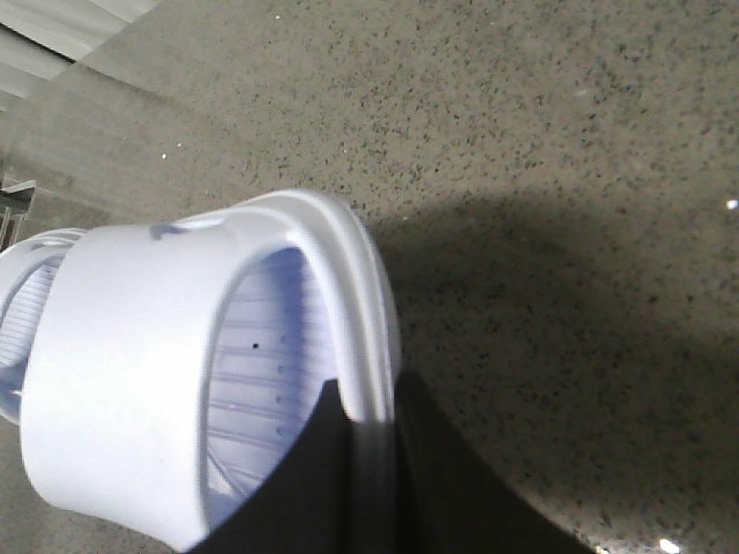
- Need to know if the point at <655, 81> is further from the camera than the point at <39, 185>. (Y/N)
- N
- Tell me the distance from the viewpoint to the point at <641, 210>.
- About 7.5 in
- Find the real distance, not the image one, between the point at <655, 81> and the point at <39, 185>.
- About 31.9 in
